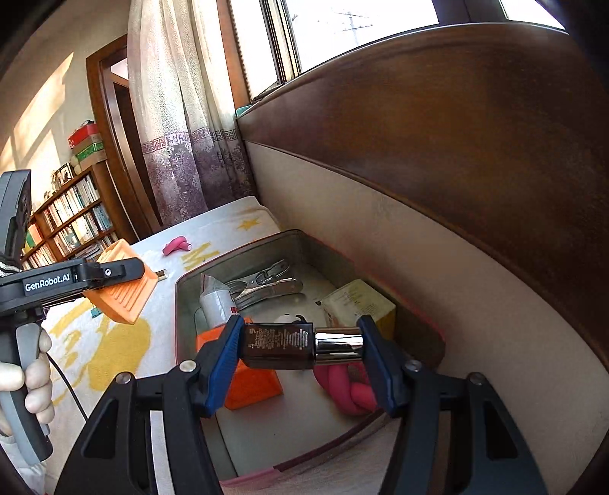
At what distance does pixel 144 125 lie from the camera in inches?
26.26

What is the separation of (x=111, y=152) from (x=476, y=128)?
207.2 cm

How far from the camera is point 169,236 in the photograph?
1.963 feet

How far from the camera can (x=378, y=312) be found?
0.17 metres

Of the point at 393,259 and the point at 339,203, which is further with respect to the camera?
the point at 339,203

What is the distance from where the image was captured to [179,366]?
72mm

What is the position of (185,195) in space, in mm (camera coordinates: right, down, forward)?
(-455, -255, 831)

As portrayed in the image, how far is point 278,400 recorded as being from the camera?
172mm

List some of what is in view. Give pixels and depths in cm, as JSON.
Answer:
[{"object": "pink foam twist", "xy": [350, 392], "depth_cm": 14.6}, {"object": "silver cap", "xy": [338, 345], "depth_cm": 10.0}, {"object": "grey tube", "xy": [217, 308], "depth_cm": 22.8}, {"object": "yellowish box", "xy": [360, 305], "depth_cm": 18.5}, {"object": "orange block", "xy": [251, 385], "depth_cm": 15.7}]

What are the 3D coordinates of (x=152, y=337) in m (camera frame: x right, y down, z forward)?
(-0.204, 0.109, 0.264)

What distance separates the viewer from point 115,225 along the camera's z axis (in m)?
1.38

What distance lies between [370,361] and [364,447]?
0.324 ft

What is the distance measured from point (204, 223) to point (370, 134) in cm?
55.7

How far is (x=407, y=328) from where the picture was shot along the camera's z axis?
16.9 cm

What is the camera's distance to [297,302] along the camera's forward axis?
27.0 cm

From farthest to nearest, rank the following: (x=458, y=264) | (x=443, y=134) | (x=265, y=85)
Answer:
(x=265, y=85) > (x=458, y=264) > (x=443, y=134)

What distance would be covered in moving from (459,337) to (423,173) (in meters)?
0.12

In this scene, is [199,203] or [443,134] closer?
[443,134]
